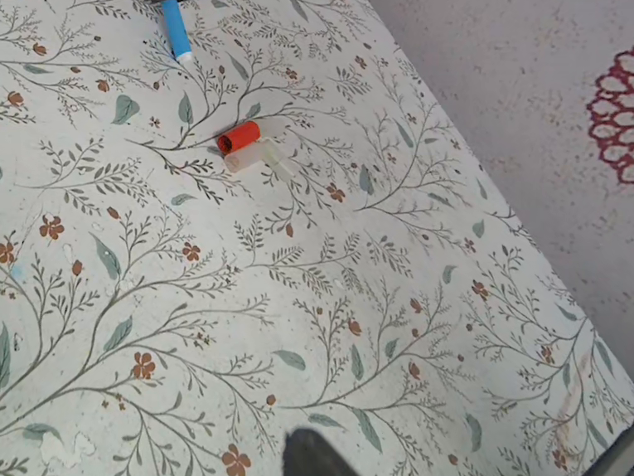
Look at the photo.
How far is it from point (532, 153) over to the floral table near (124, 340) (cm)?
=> That's roughly 56.8 cm.
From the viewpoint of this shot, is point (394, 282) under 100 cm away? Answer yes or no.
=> yes
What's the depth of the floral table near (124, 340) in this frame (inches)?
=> I'd say 13.1 in.
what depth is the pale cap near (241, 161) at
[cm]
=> The depth is 45.7 cm.
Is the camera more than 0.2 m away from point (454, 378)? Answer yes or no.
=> yes
